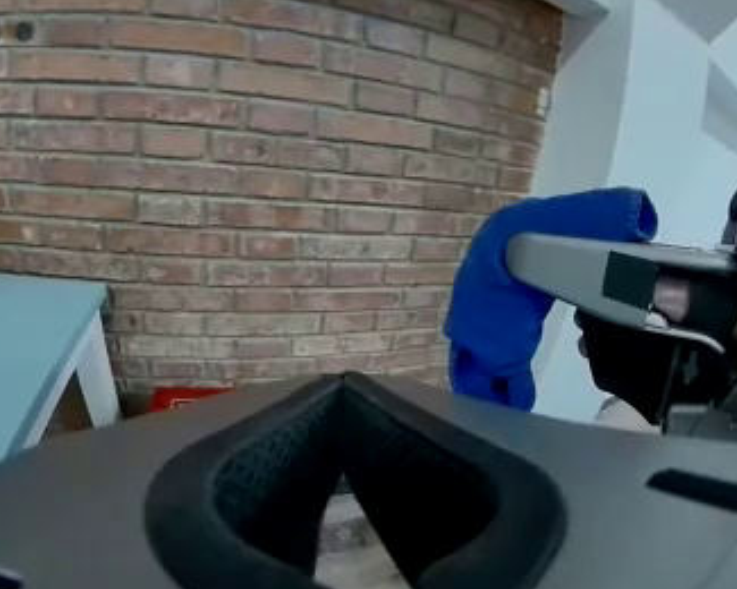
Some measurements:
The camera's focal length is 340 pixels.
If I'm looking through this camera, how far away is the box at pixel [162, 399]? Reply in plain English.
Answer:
In camera coordinates, the box at pixel [162, 399] has a depth of 627 millimetres.
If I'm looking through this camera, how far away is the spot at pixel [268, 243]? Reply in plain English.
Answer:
In camera coordinates, the spot at pixel [268, 243] has a depth of 624 millimetres.
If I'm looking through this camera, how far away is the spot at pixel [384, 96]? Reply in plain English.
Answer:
In camera coordinates, the spot at pixel [384, 96] has a depth of 557 millimetres.
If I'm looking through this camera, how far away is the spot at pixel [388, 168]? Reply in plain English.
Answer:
In camera coordinates, the spot at pixel [388, 168] has a depth of 632 millimetres.
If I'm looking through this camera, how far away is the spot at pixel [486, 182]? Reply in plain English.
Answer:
In camera coordinates, the spot at pixel [486, 182] has a depth of 726 millimetres.
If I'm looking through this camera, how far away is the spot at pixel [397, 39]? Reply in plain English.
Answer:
In camera coordinates, the spot at pixel [397, 39] has a depth of 509 millimetres.
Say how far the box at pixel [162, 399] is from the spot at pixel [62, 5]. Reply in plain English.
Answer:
The spot at pixel [62, 5] lies at a distance from the box at pixel [162, 399] of about 741 millimetres.
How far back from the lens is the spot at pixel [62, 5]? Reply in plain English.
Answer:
From where the picture was taken, the spot at pixel [62, 5] is about 294 millimetres away.
